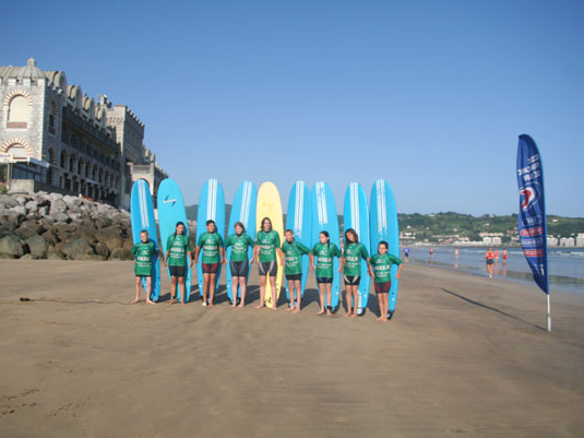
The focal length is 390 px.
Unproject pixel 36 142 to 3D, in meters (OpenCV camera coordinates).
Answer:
(-16.58, -4.95, 24.91)

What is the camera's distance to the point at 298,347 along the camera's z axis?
13.3ft

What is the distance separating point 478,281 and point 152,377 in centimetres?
1344

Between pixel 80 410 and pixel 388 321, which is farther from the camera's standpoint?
pixel 388 321

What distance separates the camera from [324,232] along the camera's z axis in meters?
6.14

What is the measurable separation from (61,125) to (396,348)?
30328 mm

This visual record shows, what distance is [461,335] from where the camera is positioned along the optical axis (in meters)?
4.95

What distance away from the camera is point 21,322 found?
4.34 meters

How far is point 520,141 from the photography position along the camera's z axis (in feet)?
18.9

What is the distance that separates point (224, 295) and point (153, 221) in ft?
6.44

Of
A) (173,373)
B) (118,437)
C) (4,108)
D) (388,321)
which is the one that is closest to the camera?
(118,437)

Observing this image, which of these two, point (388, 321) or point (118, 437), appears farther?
point (388, 321)

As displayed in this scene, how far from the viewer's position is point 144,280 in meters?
6.59

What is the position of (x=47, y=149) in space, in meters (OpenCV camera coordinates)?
(-16.30, -4.65, 25.60)

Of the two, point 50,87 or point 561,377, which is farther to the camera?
point 50,87

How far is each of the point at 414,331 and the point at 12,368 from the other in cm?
433

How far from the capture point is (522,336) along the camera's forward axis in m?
5.09

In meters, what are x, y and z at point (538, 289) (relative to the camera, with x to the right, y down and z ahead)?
(7.36, 2.12, 11.61)

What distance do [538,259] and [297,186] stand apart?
4.02 meters

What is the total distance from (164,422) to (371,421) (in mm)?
1310

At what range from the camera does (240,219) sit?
23.5 ft

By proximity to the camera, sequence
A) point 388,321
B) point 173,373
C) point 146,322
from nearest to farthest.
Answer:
point 173,373 → point 146,322 → point 388,321

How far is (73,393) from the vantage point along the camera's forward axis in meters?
2.66
